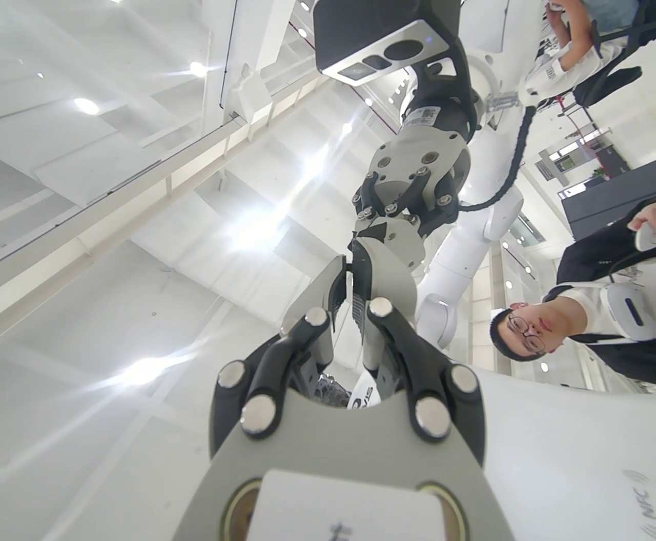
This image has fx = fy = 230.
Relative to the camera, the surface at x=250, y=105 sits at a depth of 4.82 metres.
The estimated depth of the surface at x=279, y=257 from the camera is 5.36 metres.
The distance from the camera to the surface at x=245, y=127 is 5.05 metres.
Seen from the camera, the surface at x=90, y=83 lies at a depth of 3.33 metres.
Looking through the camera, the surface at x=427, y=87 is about 0.16 metres away.
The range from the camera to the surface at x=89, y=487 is 3.04 metres.
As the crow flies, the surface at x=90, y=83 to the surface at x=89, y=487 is 5.72 metres.
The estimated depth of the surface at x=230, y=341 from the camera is 4.67 metres.
